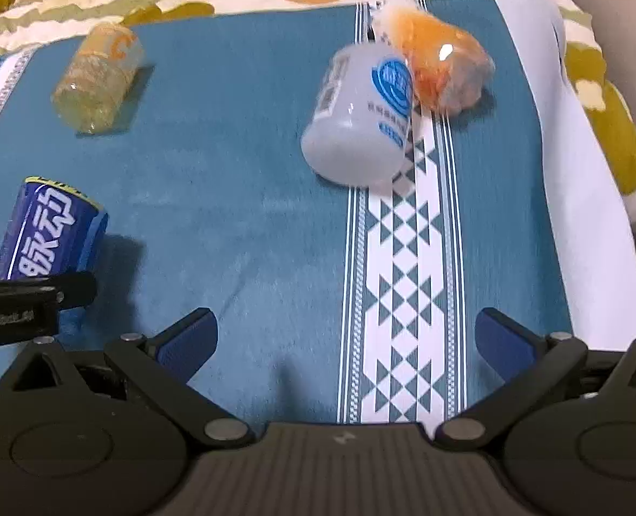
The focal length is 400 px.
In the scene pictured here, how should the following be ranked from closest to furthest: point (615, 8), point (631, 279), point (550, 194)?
point (631, 279)
point (550, 194)
point (615, 8)

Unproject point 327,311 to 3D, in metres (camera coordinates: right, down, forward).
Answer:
(0.005, 0.030, 0.228)

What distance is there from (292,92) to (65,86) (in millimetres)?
178

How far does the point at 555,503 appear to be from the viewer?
0.04 meters

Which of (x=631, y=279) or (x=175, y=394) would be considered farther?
(x=631, y=279)

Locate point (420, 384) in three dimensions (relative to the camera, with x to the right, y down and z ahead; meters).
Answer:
(0.055, 0.070, 0.209)

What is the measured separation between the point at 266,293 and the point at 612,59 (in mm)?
897

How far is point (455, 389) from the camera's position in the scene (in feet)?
0.68

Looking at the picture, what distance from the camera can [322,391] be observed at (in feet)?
0.70

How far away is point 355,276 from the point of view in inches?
9.20

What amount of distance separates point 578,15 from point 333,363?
0.68 metres

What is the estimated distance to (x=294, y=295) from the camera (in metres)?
0.23

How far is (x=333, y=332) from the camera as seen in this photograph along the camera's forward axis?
0.22m

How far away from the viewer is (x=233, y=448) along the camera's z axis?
0.189ft

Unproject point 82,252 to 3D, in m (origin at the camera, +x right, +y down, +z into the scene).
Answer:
(-0.131, 0.000, 0.197)

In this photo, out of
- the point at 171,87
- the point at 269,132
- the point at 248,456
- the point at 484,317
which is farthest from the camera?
the point at 171,87

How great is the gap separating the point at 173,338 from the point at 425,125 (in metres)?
0.23

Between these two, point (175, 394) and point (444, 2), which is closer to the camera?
point (175, 394)

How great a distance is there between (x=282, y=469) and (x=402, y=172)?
0.750 feet

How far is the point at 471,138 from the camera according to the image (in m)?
0.26

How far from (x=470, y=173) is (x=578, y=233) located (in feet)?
0.29

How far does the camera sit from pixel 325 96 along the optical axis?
0.22m

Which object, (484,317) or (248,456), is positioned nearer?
(248,456)
